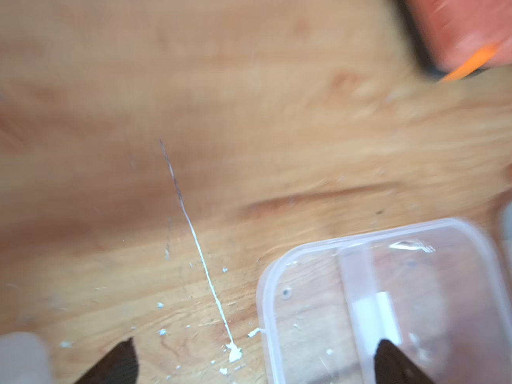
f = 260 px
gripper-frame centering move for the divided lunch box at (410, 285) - 15.4 centimetres right, 9.3 centimetres down.
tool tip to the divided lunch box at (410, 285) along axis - 13.4 centimetres.
